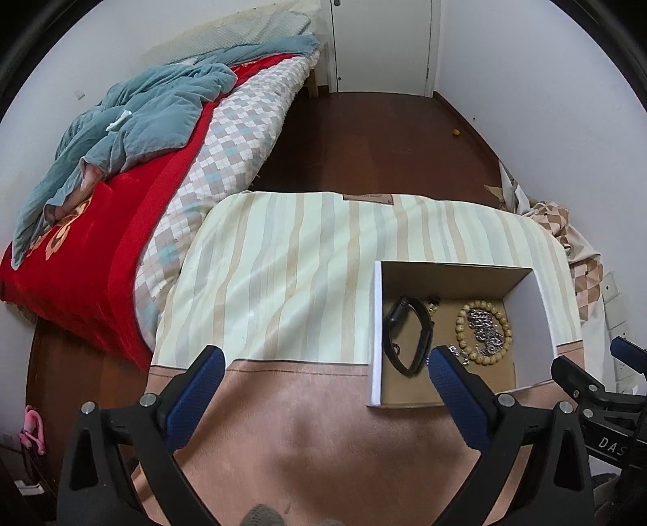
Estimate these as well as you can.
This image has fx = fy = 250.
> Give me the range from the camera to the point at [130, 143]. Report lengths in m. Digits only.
0.39
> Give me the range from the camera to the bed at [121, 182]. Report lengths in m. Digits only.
0.37
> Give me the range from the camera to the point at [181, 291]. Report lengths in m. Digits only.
0.28
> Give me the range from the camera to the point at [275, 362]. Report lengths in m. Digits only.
0.23
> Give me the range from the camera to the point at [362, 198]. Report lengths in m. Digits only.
0.34
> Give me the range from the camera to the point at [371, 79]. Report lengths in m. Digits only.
1.60
